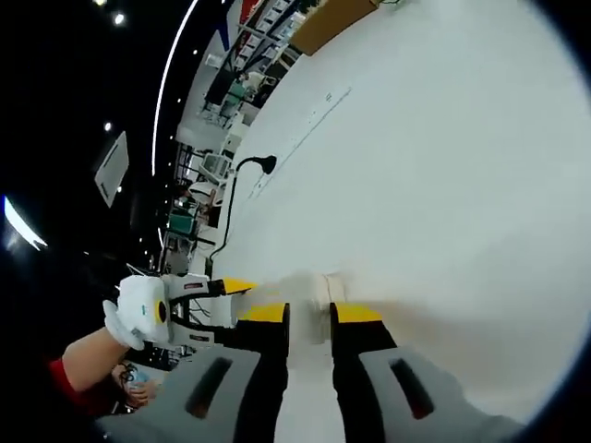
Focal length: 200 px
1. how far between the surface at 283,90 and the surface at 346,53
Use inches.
about 13 in
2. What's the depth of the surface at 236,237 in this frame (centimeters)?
about 46 cm
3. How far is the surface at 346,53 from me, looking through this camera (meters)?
about 0.27 m
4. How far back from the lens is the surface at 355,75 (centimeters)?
about 22 cm
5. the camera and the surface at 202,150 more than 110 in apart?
yes
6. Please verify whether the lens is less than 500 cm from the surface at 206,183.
yes
